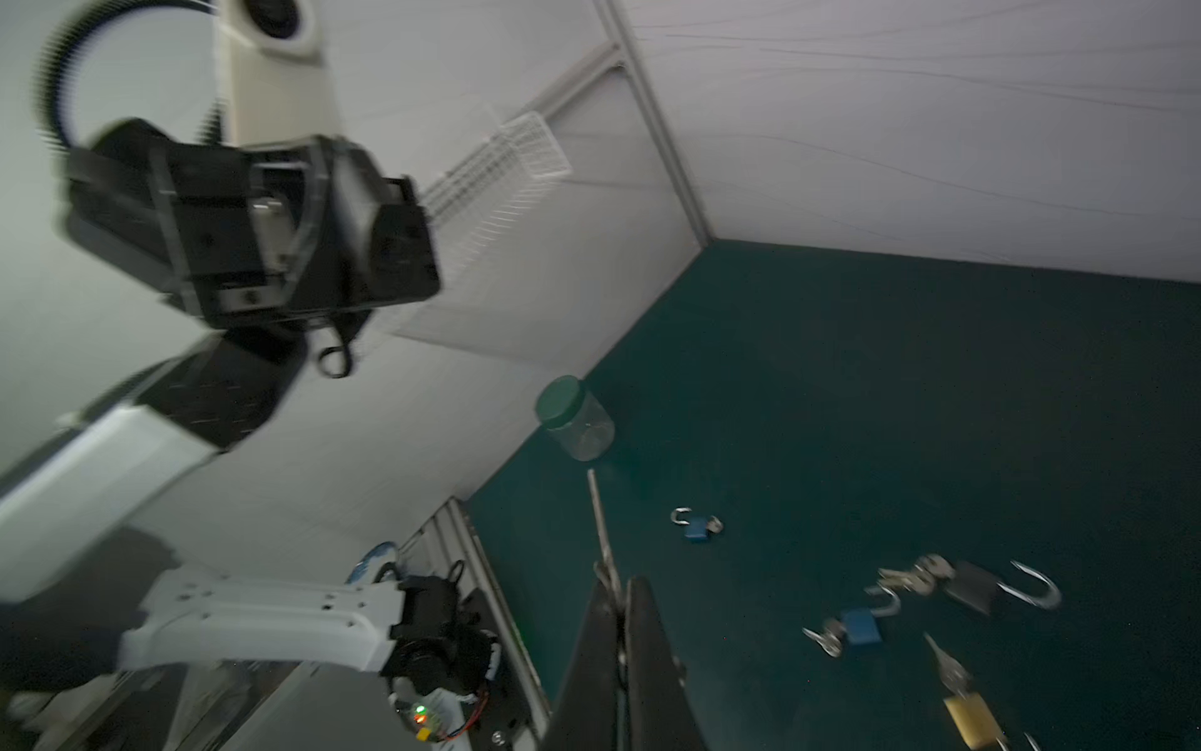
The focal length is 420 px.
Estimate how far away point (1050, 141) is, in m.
0.427
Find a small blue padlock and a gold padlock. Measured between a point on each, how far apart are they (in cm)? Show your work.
Small blue padlock: at (698, 525), depth ≈ 49.6 cm
Gold padlock: at (973, 718), depth ≈ 29.4 cm
Gap in the image plane ≈ 16.4 cm
Depth gap = 49.6 - 29.4 = 20.2 cm
Total distance = √(gap in the image plane² + depth gap²) = √(16.4² + 20.2²) = 26.0 cm
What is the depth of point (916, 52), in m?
0.457
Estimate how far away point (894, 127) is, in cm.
52.6
